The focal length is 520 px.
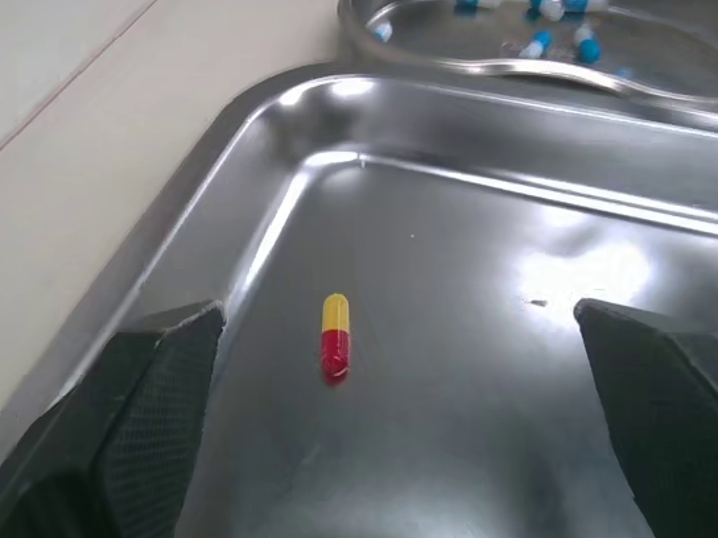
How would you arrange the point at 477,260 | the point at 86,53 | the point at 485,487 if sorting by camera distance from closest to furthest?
1. the point at 485,487
2. the point at 477,260
3. the point at 86,53

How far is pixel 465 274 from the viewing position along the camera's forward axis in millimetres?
155

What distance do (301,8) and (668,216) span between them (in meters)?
0.193

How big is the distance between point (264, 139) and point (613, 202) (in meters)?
0.115

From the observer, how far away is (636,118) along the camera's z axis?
159 millimetres

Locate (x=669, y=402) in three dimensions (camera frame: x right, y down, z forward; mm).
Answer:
(43, 19, 71)

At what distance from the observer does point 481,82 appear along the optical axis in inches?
6.83

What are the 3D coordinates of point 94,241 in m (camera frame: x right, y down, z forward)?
(-0.082, -0.008, 0.161)

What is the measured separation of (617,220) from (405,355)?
0.086 m

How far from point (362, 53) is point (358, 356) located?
12.6cm

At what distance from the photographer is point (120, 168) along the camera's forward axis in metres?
0.184

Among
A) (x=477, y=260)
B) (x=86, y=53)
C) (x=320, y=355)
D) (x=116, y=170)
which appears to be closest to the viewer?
(x=320, y=355)

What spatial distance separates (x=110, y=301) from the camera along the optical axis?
0.122 meters

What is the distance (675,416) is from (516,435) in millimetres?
58

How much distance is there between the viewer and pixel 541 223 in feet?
0.550

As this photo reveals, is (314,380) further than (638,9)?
No

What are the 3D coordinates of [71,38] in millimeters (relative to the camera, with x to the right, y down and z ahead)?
(-135, -108, 242)

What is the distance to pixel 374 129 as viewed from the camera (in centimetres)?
17.9

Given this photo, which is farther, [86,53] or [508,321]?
[86,53]

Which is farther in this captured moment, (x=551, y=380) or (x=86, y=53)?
(x=86, y=53)

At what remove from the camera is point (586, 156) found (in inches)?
6.57

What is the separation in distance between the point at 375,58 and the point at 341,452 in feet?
0.478

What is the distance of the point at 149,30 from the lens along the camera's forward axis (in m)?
0.246
